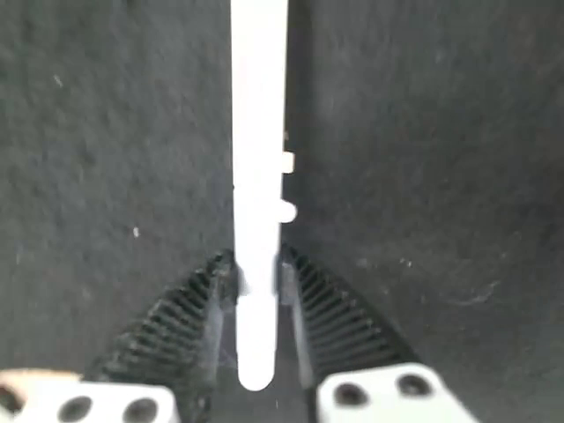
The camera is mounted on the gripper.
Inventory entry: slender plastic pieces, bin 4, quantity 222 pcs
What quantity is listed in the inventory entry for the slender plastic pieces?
222 pcs
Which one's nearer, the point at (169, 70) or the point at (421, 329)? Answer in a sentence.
Depth-wise, of the point at (169, 70) and the point at (421, 329), the nearer is the point at (169, 70).
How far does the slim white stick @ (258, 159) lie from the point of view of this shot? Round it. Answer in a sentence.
The distance between the lens and the slim white stick @ (258, 159) is 10 cm.
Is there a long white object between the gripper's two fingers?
Yes, there is
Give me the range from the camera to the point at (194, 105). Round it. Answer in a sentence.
The depth of the point at (194, 105) is 11 cm.
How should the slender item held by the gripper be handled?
Grip it gently, without bending it
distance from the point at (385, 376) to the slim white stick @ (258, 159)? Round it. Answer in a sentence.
The distance separating the point at (385, 376) and the slim white stick @ (258, 159) is roughly 6 cm.
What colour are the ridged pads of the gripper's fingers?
Black
